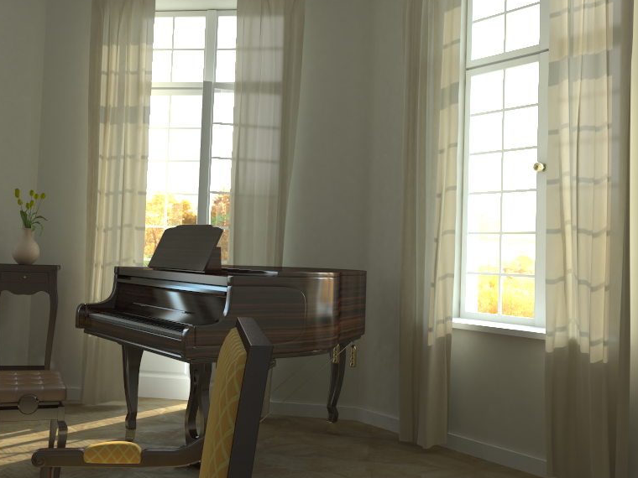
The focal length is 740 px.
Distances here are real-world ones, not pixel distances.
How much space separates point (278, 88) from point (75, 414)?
297 cm

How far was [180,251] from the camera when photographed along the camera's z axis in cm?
442

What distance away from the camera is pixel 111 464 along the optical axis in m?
2.10

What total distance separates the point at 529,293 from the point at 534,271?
0.16 meters

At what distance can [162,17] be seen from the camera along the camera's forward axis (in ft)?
21.3

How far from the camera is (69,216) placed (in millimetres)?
6225

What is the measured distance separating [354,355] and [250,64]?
96.6 inches

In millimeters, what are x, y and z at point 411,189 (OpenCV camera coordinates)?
(652, -353, 5272)

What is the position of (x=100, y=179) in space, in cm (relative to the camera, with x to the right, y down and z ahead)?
(-179, -49, 602)

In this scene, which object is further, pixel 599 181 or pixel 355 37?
pixel 355 37

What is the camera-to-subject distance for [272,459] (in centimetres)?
465

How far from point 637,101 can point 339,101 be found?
7.95 feet

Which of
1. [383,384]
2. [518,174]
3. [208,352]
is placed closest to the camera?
[208,352]

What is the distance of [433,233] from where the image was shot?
16.5 ft

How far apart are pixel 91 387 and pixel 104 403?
8.7 inches

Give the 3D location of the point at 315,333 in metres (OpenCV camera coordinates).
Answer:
(-0.02, 0.52, 4.10)

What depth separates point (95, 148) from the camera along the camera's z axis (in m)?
6.07

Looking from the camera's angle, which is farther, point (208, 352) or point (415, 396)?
point (415, 396)

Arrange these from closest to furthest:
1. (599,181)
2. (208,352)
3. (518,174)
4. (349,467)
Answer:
(208,352) → (599,181) → (349,467) → (518,174)

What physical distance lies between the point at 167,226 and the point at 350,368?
2.00 m

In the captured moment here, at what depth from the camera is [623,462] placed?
4041 mm

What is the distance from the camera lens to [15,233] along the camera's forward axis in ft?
20.2

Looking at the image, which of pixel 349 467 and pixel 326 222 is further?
pixel 326 222
